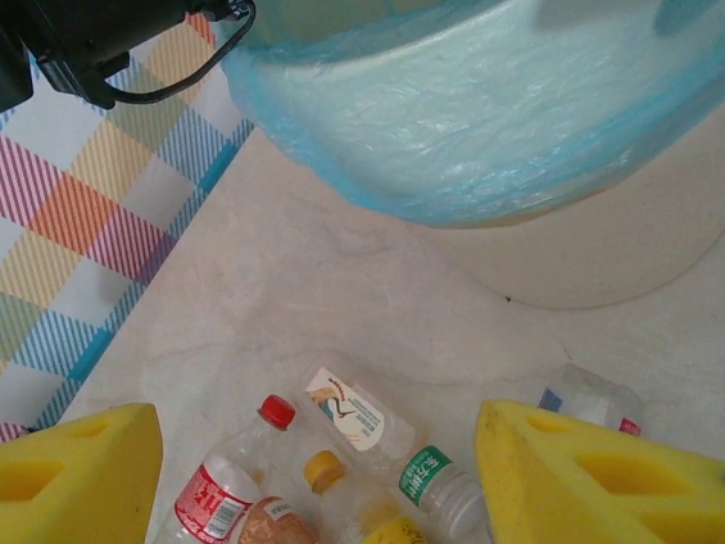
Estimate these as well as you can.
Of the left or right border of the picture, which does the red label near (207, 511) sit away from? Answer: right
If the red label near (207, 511) were exchanged with the white label near (349, 412), would the red label near (207, 511) have to travel rightward in the camera's view? Answer: yes
If this photo were rotated 180 degrees, which would then sit nearer the top edge, the white label near (349, 412) or the red label near (207, 511)? Answer: the red label
